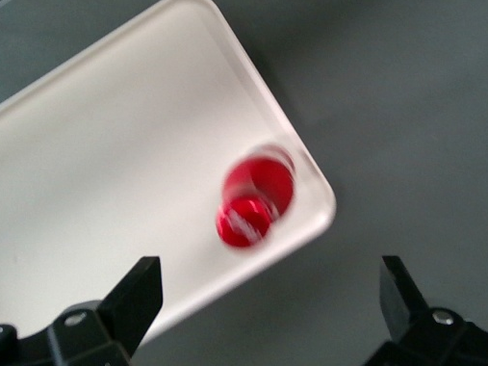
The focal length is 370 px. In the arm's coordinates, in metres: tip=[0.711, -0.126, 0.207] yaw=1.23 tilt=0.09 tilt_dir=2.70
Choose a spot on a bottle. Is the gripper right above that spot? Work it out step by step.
Bottle: at (259, 185)
Going straight down, the gripper lands at: (272, 226)
Offset right in the image ≈ -0.008 m
Offset up in the image ≈ 0.022 m
Image right, in the arm's axes = (cos(yaw), sin(yaw)) = (cos(1.23), sin(1.23)) = (0.334, 0.942)
Image up, in the arm's axes = (-sin(yaw), cos(yaw)) = (-0.942, 0.334)
Move = offset right × image right + offset up × image up = -0.008 × (0.334, 0.942) + 0.022 × (-0.942, 0.334) = (-0.023, 0.000) m
Goal = tip + move = (0.711, -0.126) + (-0.023, 0.000) = (0.688, -0.126) m
Distance to move = √((-0.023)² + 0.000²) = 0.023 m
Lined up (within 0.02 m)? 0.023 ≥ 0.02, so no
